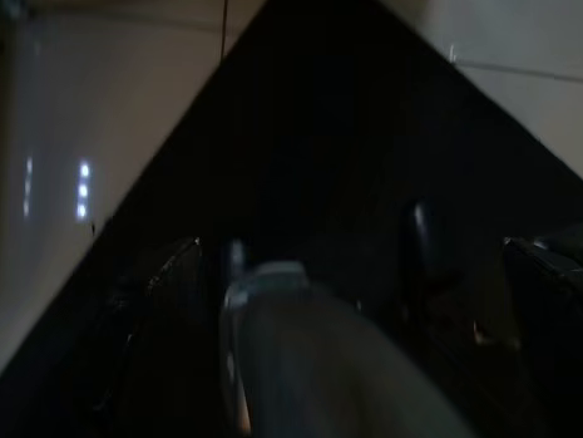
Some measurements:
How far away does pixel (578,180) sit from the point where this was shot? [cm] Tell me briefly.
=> Maybe 73.0 centimeters.
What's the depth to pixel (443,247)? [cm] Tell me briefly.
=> Roughly 68.1 centimeters from the viewpoint.
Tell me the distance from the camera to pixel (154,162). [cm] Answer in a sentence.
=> It's about 62.7 centimeters away.
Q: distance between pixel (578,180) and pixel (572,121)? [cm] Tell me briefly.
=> approx 8.8 centimeters
